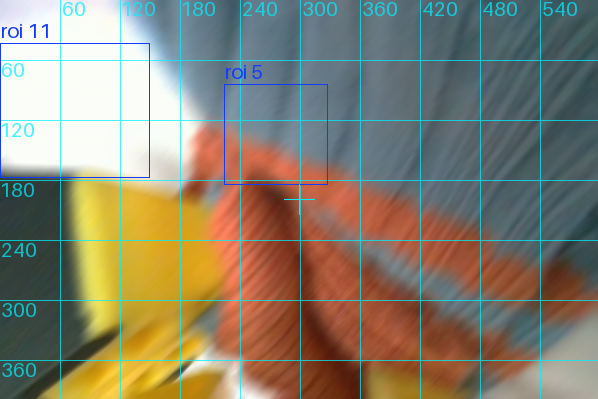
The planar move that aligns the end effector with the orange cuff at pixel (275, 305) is 1 cm left and 2 cm up.
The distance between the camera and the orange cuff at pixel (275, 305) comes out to 9 cm.
